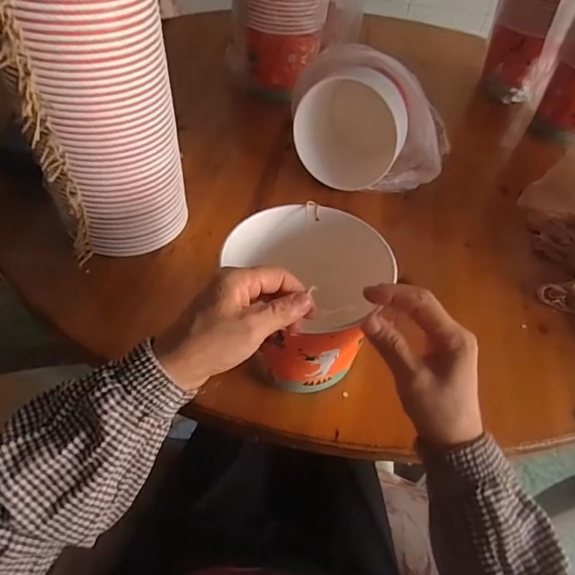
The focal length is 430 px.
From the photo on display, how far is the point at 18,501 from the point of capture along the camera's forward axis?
9.63 inches

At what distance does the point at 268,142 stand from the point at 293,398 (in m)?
0.541

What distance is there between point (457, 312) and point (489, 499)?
30.0 centimetres

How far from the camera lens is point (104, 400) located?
26.1cm

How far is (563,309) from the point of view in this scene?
0.554 metres

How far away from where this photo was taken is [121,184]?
0.535 metres

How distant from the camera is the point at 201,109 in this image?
0.900 m

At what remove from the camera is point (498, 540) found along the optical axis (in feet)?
0.895

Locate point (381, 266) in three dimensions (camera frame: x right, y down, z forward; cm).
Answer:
(8.9, -1.9, 40.3)

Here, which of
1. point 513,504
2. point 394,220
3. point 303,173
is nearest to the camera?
point 513,504

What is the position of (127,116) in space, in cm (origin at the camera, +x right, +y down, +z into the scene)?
(-18.1, -19.3, 50.1)

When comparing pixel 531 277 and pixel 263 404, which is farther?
pixel 531 277

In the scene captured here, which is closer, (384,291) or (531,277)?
(384,291)

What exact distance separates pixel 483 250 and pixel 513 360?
0.621 feet

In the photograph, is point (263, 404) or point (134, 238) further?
point (134, 238)

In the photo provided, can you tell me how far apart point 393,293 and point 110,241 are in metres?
0.405

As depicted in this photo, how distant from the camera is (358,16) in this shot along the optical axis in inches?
37.51

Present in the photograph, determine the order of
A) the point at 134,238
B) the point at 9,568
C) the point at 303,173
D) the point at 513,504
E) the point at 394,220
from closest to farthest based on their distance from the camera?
the point at 9,568
the point at 513,504
the point at 134,238
the point at 394,220
the point at 303,173

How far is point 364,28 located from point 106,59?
952 mm

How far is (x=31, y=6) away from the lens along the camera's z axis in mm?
383

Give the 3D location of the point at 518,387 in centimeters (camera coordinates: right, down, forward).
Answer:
(26.4, 11.4, 48.2)

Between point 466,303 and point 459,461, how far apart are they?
31.0 cm

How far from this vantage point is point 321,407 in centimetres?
45.2
